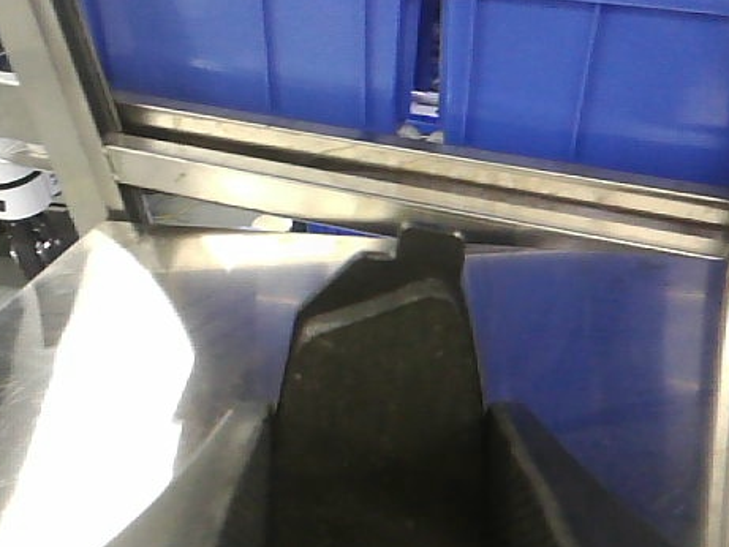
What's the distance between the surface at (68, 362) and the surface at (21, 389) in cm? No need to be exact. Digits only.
4
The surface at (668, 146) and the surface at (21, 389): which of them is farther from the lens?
surface at (668, 146)
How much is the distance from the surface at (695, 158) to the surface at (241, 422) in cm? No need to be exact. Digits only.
65
